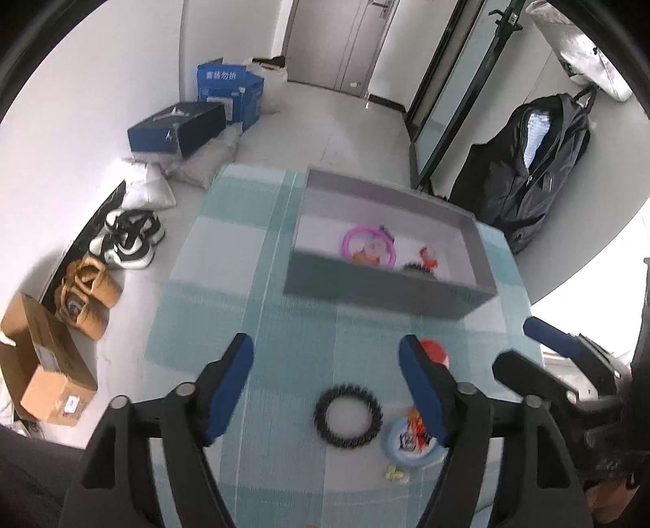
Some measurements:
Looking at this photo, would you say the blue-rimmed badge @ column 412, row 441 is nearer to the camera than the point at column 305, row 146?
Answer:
yes
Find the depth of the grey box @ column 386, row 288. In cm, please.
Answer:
approximately 18.5 centimeters
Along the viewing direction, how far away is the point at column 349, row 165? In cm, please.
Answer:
approximately 111.4 centimeters
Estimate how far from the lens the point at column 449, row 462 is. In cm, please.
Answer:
approximately 4.4 centimeters
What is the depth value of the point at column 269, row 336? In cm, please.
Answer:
approximately 18.4 centimeters
